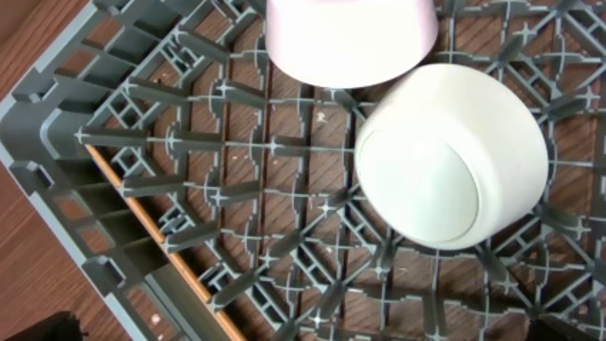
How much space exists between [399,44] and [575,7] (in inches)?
6.00

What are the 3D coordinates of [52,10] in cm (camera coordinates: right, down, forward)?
(-24.7, -15.8, 45.2)

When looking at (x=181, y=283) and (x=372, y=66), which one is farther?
(x=181, y=283)

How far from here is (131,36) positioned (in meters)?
0.37

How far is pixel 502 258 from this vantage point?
34.6cm

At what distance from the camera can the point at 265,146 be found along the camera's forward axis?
1.291 ft

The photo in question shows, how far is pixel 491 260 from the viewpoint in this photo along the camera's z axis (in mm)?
337

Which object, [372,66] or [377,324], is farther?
[377,324]

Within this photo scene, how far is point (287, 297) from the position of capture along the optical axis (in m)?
0.39

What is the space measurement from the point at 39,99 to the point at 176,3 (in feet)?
0.43

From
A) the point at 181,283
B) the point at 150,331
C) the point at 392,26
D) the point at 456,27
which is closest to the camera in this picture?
the point at 392,26

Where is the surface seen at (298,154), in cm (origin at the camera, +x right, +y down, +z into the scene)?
(-0.4, -1.3, 38.8)

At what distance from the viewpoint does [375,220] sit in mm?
371

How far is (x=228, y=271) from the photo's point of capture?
398 mm

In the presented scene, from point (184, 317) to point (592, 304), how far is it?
304mm

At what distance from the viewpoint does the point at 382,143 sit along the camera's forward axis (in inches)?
10.94

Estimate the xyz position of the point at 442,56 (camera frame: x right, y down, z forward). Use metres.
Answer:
(0.108, -0.088, 0.357)

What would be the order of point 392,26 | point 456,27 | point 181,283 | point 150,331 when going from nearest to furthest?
point 392,26 < point 150,331 < point 456,27 < point 181,283

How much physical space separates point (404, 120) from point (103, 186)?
279 millimetres

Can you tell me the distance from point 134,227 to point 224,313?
0.358 ft

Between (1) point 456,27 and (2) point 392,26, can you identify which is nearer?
(2) point 392,26

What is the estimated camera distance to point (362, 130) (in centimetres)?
28.9

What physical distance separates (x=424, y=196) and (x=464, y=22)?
0.17 meters
